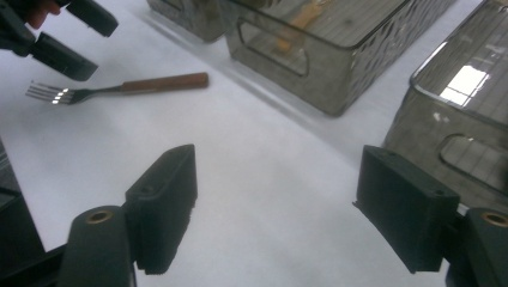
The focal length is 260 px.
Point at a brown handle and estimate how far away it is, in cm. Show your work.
Location: (191, 80)
Edges: (121, 88), (207, 79)
Apparent size = √((207 - 121)² + (88 - 79)²) = 86 px
Real size ≈ 9.8 cm
Distance = focal length × real size / apparent size = 260 × 9.8 / 86 = 29.6 cm
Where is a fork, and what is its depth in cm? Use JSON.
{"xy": [55, 95], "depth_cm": 30.5}
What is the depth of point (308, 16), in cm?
32.0
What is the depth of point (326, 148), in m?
0.222
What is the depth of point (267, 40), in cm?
28.6
